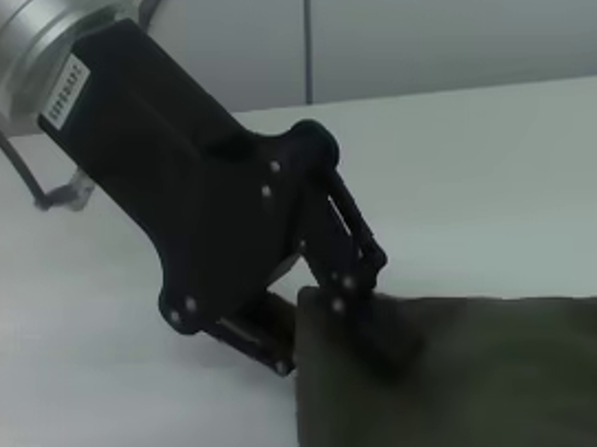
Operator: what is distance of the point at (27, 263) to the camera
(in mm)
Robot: 577 millimetres
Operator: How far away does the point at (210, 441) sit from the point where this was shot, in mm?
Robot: 448 millimetres
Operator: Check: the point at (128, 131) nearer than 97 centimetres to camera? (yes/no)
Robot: yes
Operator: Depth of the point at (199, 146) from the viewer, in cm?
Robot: 42.0 centimetres
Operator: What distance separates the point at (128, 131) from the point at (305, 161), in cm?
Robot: 5.9 centimetres
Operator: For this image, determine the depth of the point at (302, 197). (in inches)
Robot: 16.6 inches
